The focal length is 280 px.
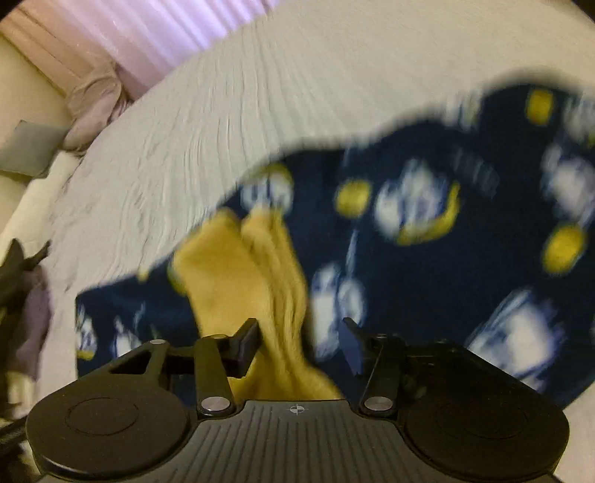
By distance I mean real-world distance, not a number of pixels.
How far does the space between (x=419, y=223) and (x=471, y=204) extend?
0.123ft

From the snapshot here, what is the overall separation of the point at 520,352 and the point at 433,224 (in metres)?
0.095

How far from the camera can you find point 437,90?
25.7 cm

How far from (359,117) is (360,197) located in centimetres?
15.9

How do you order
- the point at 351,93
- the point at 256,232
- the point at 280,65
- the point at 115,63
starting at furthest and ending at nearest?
the point at 115,63, the point at 280,65, the point at 351,93, the point at 256,232

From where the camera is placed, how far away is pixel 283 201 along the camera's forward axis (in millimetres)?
230

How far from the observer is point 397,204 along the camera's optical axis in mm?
179

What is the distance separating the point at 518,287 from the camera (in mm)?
117

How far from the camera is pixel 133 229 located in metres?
0.424

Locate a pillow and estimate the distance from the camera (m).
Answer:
(93,111), 1.018 m

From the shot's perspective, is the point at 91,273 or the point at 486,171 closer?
the point at 486,171

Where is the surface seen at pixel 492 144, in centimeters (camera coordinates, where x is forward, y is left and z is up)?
(15.0, -13.7, 8.0)

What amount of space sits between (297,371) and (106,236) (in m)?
0.525

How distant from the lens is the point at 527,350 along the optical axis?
10.2 cm

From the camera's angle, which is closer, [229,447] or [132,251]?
[229,447]

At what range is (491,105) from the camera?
0.157 meters

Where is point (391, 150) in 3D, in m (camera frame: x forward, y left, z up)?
(0.196, -0.072, 0.083)

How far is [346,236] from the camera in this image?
0.192 metres
